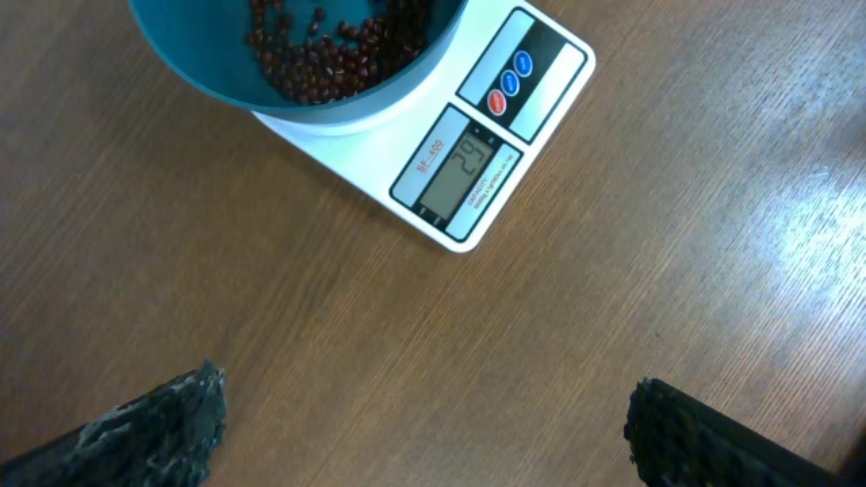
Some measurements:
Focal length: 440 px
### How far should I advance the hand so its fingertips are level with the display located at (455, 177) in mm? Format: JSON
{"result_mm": 188}

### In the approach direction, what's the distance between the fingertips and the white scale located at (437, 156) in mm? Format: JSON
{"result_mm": 194}

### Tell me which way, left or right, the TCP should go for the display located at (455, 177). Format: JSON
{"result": "right"}

